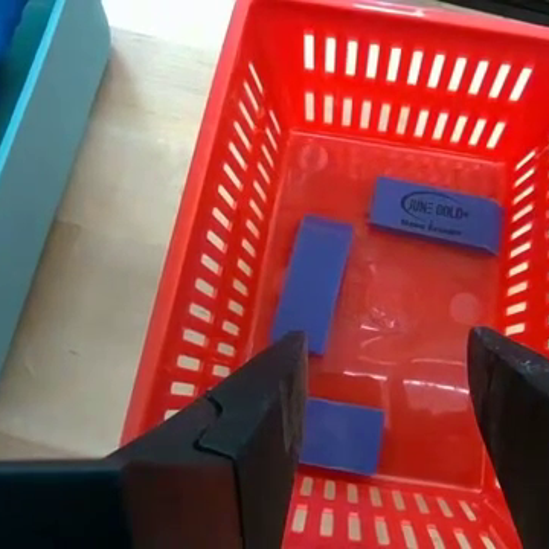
If a cloth is pulled across the picture starting from the left edge, which gets covered first: the small blue rectangular block near (343,426) or the blue eraser block near (455,218)? Answer: the small blue rectangular block
If I nudge the blue eraser block near (455,218) closer to the small blue rectangular block near (343,426), which way does it travel in the photo, left or right? Answer: left
For the red basket near (371,90) to come early in a sideways sweep across the picture, which side should the sweep start on, left or right? Answer: right
